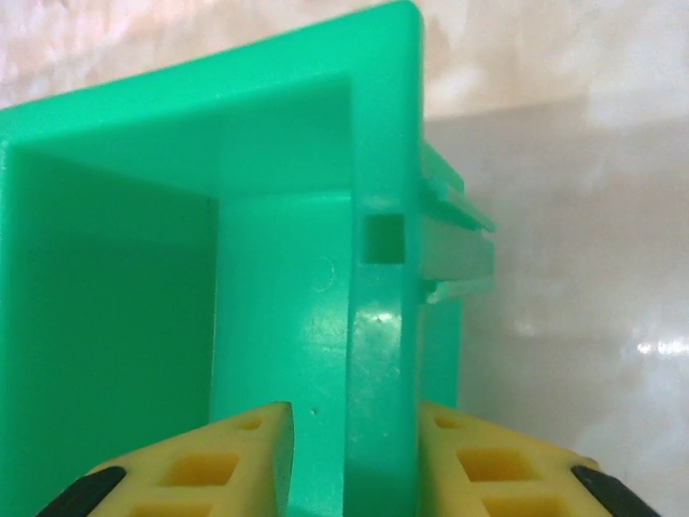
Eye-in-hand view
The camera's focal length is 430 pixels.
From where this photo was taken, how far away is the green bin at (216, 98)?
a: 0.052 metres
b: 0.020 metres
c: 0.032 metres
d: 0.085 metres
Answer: d
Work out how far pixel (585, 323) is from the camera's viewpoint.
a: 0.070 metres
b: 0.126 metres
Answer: b
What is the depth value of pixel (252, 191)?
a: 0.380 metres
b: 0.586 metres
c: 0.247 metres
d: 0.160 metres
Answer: d
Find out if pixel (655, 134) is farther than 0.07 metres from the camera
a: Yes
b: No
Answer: a
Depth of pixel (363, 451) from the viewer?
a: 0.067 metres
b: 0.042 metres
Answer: a
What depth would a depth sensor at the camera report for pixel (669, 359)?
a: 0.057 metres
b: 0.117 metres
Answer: b
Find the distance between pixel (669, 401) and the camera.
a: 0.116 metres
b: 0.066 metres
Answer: a
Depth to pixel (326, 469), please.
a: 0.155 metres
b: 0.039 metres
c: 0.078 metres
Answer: a
